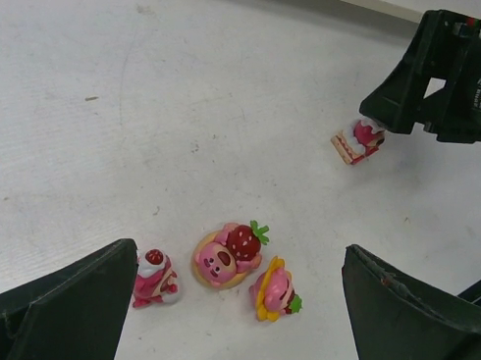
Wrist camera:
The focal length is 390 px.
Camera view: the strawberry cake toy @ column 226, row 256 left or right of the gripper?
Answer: Left
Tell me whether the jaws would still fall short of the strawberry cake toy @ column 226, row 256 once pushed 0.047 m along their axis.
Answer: Yes
